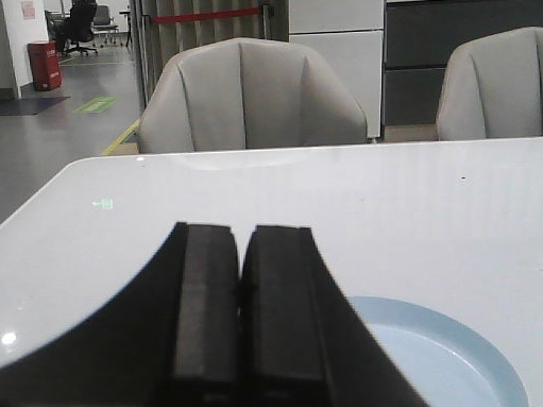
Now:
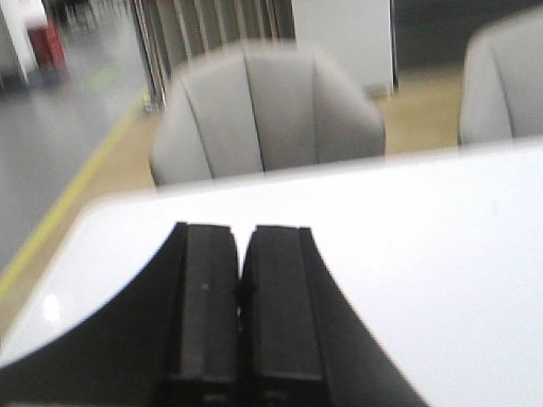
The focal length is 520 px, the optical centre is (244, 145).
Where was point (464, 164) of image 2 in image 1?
[439, 143]
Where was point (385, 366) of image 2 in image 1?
on the gripper
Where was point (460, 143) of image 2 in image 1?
[438, 139]
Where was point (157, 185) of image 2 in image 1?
[141, 153]
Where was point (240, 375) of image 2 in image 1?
on the gripper
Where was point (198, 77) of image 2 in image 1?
[193, 61]
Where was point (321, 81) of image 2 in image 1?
[310, 71]
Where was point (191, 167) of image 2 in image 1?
[178, 147]
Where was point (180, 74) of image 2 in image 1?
[175, 58]
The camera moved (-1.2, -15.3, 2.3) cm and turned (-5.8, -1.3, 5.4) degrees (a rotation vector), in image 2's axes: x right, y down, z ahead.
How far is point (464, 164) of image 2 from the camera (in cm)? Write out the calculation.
Match in image 1: (439, 143)
Lens distortion: small
Without the rotation = (439, 143) rotated by (5.8, 1.3, -5.4) degrees = (450, 71)
Disparity in y = 71 - 164 = -93 px
Pixels from centre = 71 - 145 = -74 px
Depth = (focal length * move down - pixels from centre * move ahead) / disparity = (520 * (-15.3) - (-74) * 2.3) / (-93) = (-7956 - (-170.2)) / (-93) = -7785.8 / (-93) = 83.7 cm
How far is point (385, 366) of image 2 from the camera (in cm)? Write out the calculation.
Match in image 1: it moves with the camera, so can't triangulate
Depth ~ 7.5 cm
